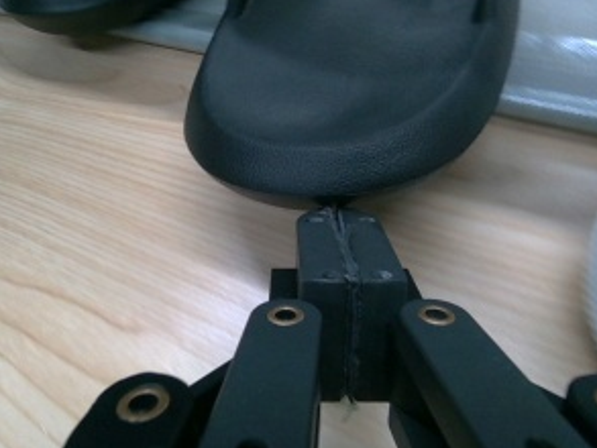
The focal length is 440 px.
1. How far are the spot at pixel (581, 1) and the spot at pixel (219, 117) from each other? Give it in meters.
Estimated: 0.17 meters.
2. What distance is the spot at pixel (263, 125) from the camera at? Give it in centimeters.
10 centimeters, roughly.
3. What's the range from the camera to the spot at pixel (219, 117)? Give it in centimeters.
10 centimeters from the camera.
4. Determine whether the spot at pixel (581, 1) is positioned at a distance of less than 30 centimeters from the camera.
yep
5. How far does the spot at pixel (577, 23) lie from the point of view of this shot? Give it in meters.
0.17 meters, roughly.
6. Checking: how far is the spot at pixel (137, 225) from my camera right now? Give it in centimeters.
15 centimeters.
